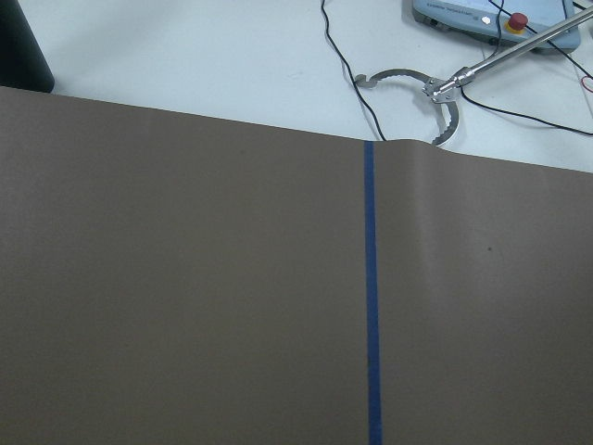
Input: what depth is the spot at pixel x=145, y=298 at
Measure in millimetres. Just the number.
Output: 352
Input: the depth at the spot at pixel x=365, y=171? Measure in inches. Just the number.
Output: 17.4
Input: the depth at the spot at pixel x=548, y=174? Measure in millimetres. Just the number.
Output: 473
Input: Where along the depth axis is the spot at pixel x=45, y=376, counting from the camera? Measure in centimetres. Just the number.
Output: 31.5
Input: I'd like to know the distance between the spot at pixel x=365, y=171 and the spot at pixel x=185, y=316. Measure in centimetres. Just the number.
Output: 22.7
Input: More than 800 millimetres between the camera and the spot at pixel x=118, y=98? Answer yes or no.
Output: No
